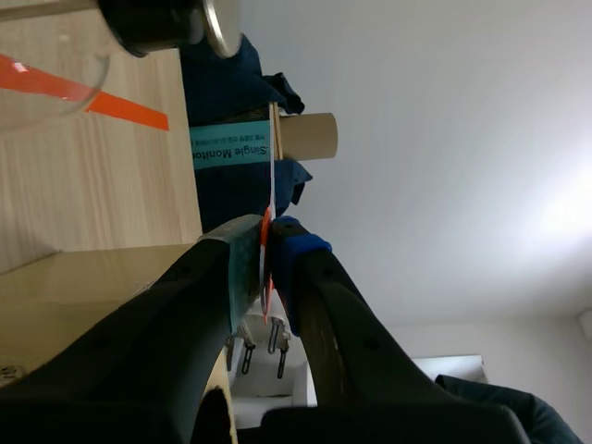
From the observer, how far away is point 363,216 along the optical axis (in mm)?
1511

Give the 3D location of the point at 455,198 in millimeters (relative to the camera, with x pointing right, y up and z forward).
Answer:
(599, 84, 1406)

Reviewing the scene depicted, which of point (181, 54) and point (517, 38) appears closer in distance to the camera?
point (181, 54)

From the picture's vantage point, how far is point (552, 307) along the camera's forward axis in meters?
2.17

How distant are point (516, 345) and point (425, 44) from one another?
6.909ft

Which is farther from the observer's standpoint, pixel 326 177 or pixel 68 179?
pixel 326 177

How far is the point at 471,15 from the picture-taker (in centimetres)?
87.6

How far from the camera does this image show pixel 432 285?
1.98m

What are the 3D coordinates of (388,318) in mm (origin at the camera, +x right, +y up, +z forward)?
(559, -640, 2341)

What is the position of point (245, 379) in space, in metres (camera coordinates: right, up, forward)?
(-0.375, -1.068, 2.406)

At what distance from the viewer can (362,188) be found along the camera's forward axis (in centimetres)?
137.3

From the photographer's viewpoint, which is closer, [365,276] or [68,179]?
[68,179]

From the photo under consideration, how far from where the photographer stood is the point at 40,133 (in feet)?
0.77

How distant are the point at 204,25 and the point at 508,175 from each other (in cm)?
140.5

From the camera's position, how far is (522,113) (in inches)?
42.87

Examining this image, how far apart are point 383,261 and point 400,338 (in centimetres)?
91.9

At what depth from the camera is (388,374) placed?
60 millimetres

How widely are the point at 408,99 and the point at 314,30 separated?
1.129ft

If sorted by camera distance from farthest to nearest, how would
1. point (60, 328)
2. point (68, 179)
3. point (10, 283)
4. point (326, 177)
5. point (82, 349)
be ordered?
1. point (326, 177)
2. point (68, 179)
3. point (10, 283)
4. point (60, 328)
5. point (82, 349)

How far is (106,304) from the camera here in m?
0.14

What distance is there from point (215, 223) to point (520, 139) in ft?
3.50

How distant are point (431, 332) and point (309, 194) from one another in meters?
1.57

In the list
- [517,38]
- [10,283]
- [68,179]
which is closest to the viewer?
[10,283]
